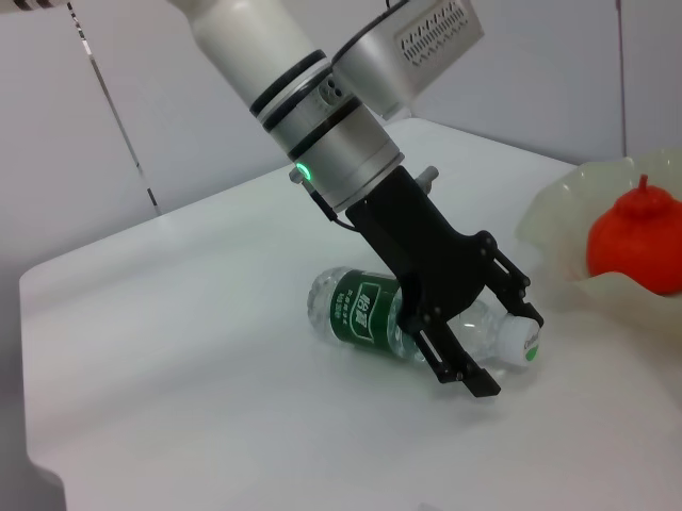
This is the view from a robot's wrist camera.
The spot at pixel <552, 342> is how far from the camera? Reply in plain English.
Close to 47.3 centimeters.
What is the distance between the camera and the spot at pixel <434, 433>? Reply in plain English.
Around 42.4 centimeters.
Depth reading at the spot at pixel <331, 309>? Reply in plain English.
About 49.7 centimeters from the camera.
